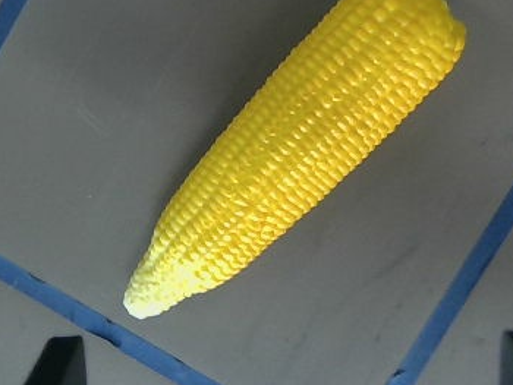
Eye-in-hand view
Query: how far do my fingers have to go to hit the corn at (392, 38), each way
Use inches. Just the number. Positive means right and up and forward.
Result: [1.8, 2.9, 3.9]
